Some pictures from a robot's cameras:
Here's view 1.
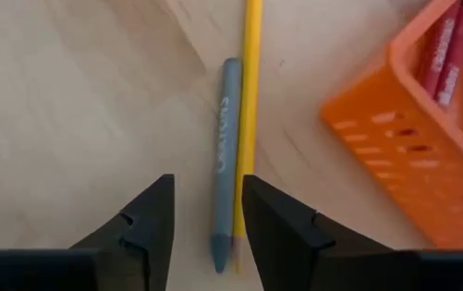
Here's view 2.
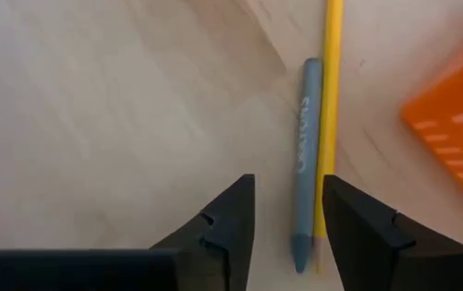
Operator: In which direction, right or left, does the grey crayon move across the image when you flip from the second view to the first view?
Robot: Left
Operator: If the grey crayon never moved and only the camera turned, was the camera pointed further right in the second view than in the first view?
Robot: No
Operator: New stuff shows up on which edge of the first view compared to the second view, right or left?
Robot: Right
